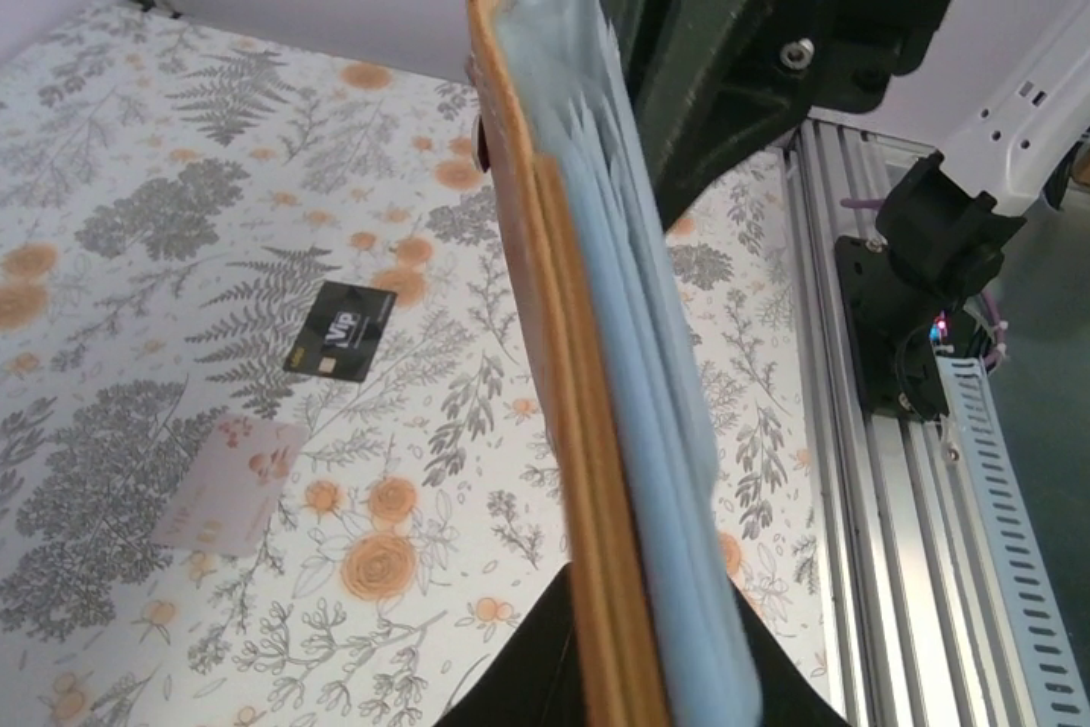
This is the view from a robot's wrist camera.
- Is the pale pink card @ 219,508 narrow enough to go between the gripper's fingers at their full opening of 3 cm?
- no
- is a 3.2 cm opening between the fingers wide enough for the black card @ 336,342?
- no
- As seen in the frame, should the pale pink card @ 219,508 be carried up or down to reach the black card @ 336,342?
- up
